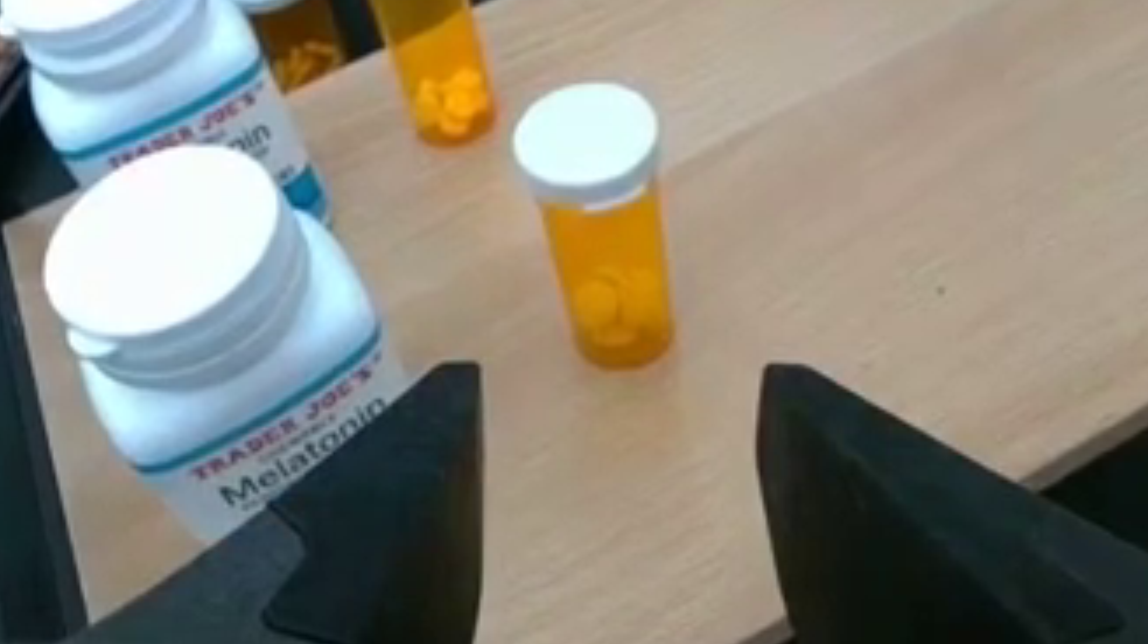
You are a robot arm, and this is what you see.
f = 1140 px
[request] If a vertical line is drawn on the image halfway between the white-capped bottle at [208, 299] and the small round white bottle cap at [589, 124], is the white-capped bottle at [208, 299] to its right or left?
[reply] Left.
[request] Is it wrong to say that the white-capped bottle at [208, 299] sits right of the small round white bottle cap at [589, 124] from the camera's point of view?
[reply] Yes.
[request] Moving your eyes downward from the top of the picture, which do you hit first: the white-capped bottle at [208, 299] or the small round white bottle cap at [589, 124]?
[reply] The small round white bottle cap.
